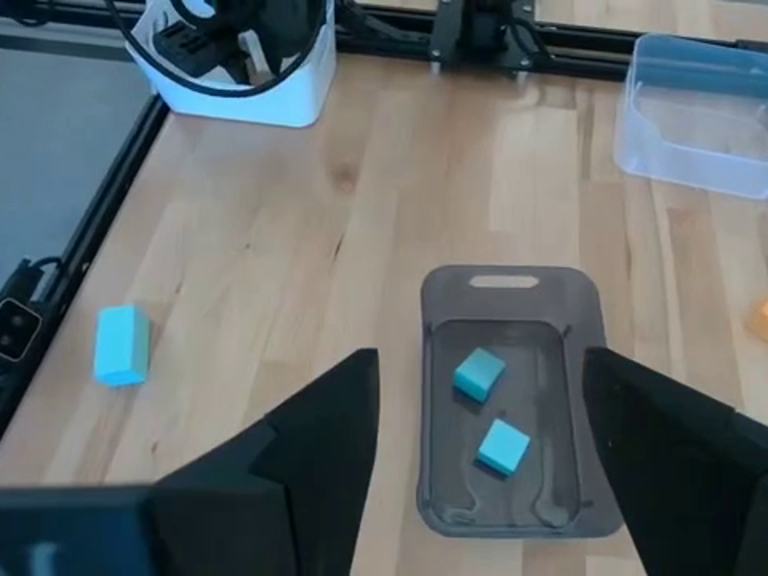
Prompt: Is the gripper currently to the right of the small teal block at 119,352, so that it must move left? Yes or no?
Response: Yes.

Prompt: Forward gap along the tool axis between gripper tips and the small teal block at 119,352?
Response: 0.286 m.

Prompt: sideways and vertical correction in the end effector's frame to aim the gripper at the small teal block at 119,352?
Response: 0.281 m left, then 0.149 m down.

